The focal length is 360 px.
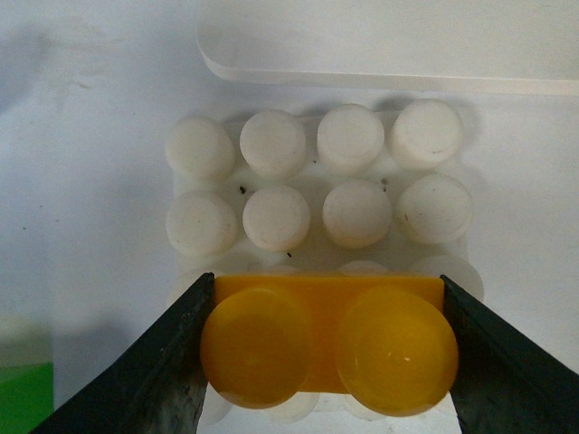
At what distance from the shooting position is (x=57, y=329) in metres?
0.162

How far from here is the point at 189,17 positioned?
0.186 meters

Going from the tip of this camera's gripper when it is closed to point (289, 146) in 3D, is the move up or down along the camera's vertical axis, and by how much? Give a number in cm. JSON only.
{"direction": "up", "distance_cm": 4.9}

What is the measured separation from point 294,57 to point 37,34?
137 millimetres

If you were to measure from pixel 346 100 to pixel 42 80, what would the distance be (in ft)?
0.505

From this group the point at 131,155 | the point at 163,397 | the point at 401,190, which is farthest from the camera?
the point at 131,155

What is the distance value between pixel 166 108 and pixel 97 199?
0.180 feet

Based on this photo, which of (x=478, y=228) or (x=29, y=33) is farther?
(x=29, y=33)

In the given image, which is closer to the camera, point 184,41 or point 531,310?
point 531,310

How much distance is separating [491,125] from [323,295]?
137mm

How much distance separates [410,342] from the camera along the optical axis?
0.074 meters

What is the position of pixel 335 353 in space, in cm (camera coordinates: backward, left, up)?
(-8.0, -1.0, -2.9)

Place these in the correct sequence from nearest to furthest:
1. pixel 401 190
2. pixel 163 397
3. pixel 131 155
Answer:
pixel 163 397 → pixel 401 190 → pixel 131 155

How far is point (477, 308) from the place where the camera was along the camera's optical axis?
8.3cm

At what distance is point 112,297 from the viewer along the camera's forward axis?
163mm

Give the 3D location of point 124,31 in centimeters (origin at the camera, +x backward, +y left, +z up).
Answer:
(-18.6, 8.6, 9.9)

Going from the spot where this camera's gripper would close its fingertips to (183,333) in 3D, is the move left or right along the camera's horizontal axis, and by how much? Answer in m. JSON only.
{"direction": "left", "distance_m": 0.032}

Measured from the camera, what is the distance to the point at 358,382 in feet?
0.245

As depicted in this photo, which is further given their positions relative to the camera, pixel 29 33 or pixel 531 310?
pixel 29 33

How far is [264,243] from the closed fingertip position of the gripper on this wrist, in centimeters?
4.5

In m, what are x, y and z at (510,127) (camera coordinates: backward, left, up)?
(-0.170, -0.105, 0.045)

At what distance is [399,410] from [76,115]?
18.9 centimetres

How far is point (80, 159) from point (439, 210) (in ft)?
0.542

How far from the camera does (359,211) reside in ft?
0.461

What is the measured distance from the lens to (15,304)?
16.4 centimetres

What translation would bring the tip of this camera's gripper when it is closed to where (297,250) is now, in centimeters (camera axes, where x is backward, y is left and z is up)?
(-4.9, 0.7, 0.7)

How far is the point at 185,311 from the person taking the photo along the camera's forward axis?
0.083 metres
